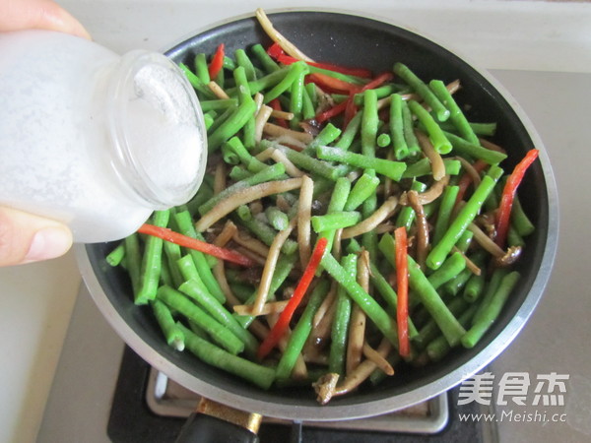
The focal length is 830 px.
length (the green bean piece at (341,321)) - 5.6 cm
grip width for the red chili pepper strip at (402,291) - 0.5 cm
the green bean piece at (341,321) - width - 0.7 cm
